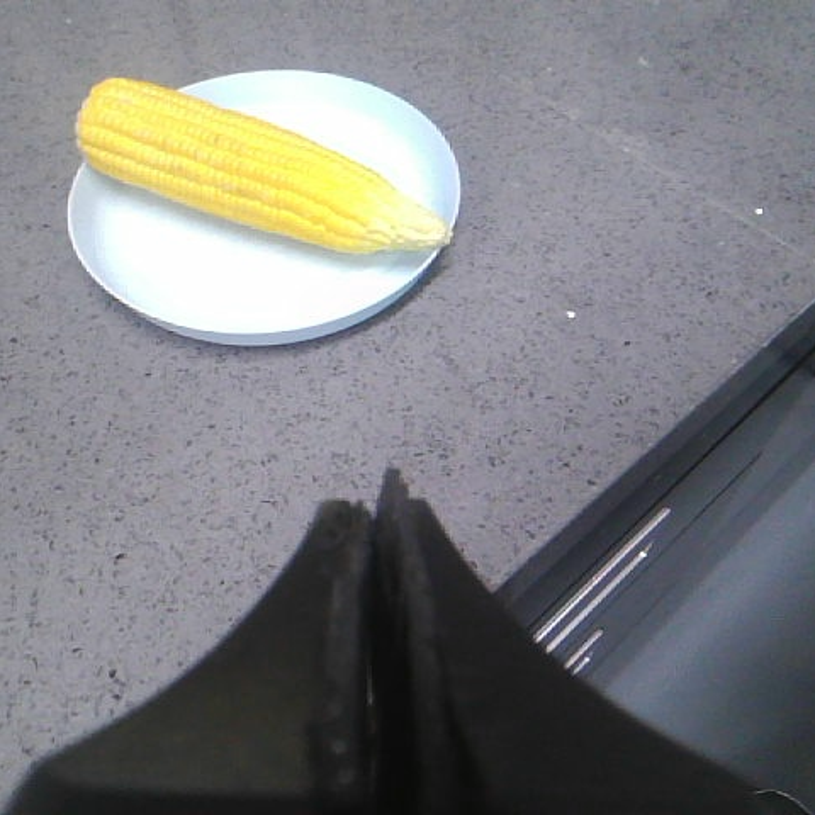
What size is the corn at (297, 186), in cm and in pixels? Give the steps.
True size ~ 17.6 cm
Opposite edges: (81, 115), (448, 237)
Size in pixels = sqrt((448 - 81)**2 + (237 - 115)**2) = 387 px
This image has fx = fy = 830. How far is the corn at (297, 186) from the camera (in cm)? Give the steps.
Depth = focal length * true size / size in pixels = 830 * 17.6 / 387 = 37.7 cm
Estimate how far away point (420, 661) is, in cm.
8.0
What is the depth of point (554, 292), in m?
0.374
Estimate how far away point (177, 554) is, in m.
0.301
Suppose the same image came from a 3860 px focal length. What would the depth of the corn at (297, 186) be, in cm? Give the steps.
Depth = focal length * true size / size in pixels = 3860 * 17.6 / 387 = 175.5 cm
